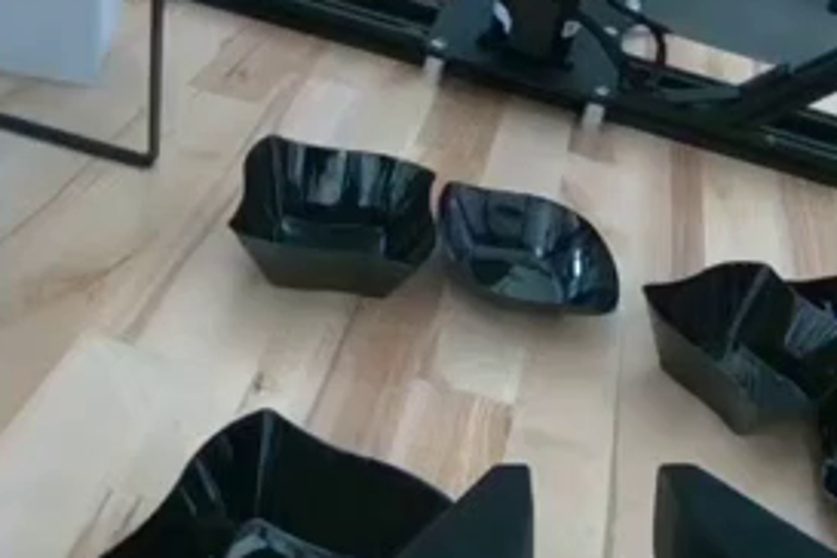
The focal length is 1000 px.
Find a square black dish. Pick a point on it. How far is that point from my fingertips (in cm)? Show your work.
Where the fingertips would meet: at (601, 517), depth ~ 11.0 cm
Square black dish: at (335, 225), depth ~ 49.1 cm
Ahead = object depth - fingertip depth = 49.1 - 11.0 = 38.1 cm
Right of the fingertips ~ -9.6 cm
Down from the fingertips ~ -7.8 cm
Straight-line distance = sqrt(ahead**2 + right**2 + down**2) = sqrt(38.1**2 + (-9.6)**2 + (-7.8)**2) = 40.1 cm
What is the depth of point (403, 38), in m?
0.657
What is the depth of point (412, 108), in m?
0.611
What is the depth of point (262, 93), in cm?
58.4
